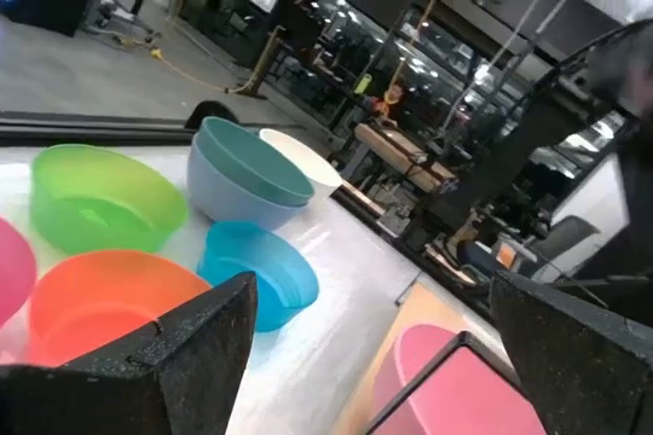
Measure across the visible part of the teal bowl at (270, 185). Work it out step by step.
Real size: about 13.0 cm
Edges: (201, 128), (307, 202)
Size in the image = sqrt((307 - 201)^2 + (202 - 128)^2) = 129 px
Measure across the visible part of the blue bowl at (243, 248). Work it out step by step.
Real size: about 11.6 cm
Edges: (211, 227), (299, 312)
Size in the image = sqrt((299 - 211)^2 + (312 - 227)^2) = 122 px
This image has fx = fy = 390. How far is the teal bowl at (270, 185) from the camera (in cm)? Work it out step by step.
Depth = focal length * real size / size in the image = 390 * 13.0 / 129 = 39.3 cm
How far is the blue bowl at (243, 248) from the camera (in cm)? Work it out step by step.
Depth = focal length * real size / size in the image = 390 * 11.6 / 122 = 37.1 cm
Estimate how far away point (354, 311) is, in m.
0.465
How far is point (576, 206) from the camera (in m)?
3.042
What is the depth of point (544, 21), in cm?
367.1
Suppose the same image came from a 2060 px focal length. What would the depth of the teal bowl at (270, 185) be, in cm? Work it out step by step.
Depth = focal length * real size / size in the image = 2060 * 13.0 / 129 = 207.6 cm
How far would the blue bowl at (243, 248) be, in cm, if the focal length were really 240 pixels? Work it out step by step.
Depth = focal length * real size / size in the image = 240 * 11.6 / 122 = 22.8 cm
